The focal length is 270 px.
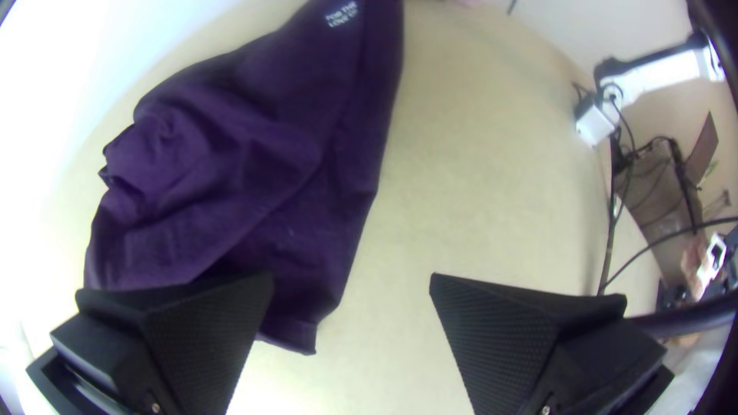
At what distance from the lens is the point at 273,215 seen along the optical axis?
0.210m

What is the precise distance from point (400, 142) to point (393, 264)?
0.422 feet

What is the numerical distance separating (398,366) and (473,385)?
0.146 metres

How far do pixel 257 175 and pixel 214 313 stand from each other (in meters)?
0.165

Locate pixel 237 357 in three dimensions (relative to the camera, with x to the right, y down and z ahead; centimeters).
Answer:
(-3.9, 5.0, 7.5)

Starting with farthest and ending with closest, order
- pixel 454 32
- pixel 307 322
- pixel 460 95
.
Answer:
1. pixel 454 32
2. pixel 460 95
3. pixel 307 322

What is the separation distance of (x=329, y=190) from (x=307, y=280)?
3.06 inches

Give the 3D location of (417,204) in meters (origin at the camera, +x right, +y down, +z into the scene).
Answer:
(0.064, -0.008, 0.248)

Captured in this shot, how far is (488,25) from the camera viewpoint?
38.9 centimetres

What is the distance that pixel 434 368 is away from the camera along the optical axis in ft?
0.646

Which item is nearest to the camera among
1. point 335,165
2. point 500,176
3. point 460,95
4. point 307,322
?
point 307,322

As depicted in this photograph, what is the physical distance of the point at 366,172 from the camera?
0.805 ft

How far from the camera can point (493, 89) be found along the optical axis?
314 mm

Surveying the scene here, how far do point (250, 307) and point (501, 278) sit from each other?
23.4 centimetres

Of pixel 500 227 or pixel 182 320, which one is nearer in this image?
pixel 182 320

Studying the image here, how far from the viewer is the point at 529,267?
0.756 ft

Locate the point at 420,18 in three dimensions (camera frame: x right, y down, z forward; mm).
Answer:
(126, -346, 368)

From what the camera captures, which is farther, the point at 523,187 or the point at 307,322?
the point at 523,187

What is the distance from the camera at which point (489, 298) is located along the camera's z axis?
0.219 feet

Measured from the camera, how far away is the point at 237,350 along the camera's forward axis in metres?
0.076

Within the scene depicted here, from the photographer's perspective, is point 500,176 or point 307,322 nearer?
point 307,322

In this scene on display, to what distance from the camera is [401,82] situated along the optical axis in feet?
0.995

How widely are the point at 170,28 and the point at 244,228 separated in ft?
1.707
